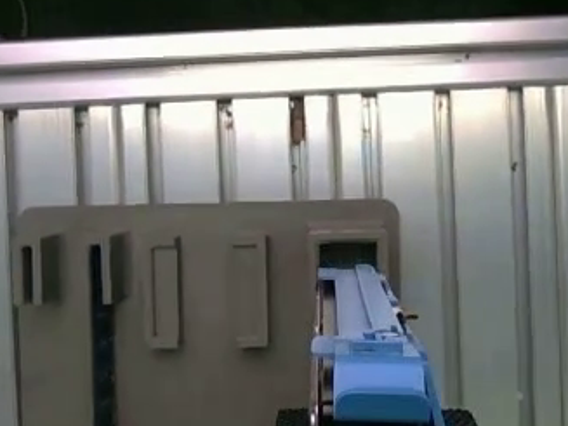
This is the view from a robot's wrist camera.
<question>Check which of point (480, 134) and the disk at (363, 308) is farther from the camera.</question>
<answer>Point (480, 134).</answer>
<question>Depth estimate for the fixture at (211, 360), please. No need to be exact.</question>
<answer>Around 0.38 m.</answer>
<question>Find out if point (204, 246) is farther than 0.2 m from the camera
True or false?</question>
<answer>True.</answer>
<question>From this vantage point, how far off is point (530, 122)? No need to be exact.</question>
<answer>Around 0.37 m.</answer>
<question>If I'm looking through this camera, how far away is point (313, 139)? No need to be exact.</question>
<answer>Around 0.38 m.</answer>
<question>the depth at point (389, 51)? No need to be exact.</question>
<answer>Around 0.37 m.</answer>
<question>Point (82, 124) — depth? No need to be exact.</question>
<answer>Around 0.39 m.</answer>
